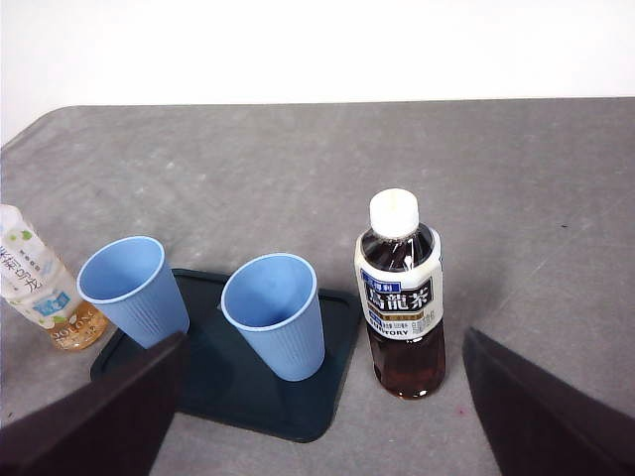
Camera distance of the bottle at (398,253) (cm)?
approximately 28.7 centimetres
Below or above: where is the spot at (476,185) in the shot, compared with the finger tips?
above
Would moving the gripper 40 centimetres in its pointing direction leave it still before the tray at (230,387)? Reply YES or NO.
NO
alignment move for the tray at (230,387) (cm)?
9.2 centimetres to the left / 22.1 centimetres down
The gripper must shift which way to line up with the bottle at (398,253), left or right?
right
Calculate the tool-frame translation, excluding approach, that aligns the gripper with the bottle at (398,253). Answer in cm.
4.6 centimetres to the right / 4.2 centimetres down
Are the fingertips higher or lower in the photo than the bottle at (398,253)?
lower
